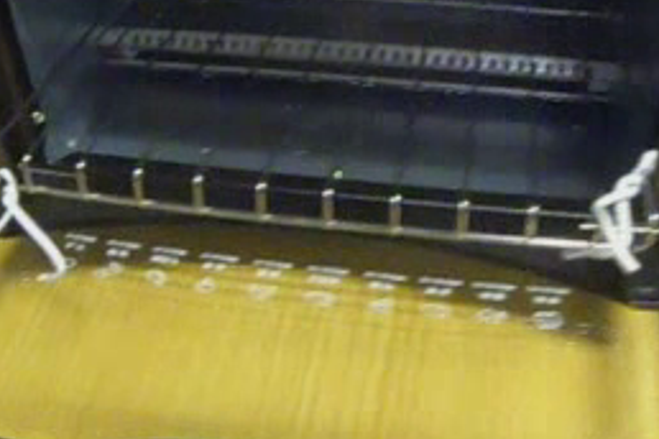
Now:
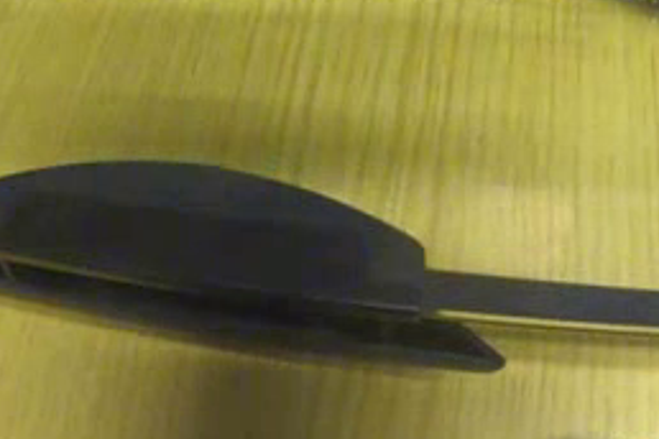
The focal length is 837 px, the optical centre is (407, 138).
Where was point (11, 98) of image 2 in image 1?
[88, 395]
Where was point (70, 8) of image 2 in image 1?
[134, 333]
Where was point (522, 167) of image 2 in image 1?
out of view
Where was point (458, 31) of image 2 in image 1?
[421, 357]
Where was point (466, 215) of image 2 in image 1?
out of view
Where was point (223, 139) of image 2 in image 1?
[248, 434]
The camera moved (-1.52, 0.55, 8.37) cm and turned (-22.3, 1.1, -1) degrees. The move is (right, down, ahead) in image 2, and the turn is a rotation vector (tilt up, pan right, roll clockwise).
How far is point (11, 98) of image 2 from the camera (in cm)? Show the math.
In image 1: (88, 395)
Lens distortion: too large to triangulate
Estimated depth ≈ 20.6 cm
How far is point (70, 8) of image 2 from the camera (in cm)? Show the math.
In image 1: (134, 333)
Lens distortion: too large to triangulate
Estimated depth ≈ 22.1 cm
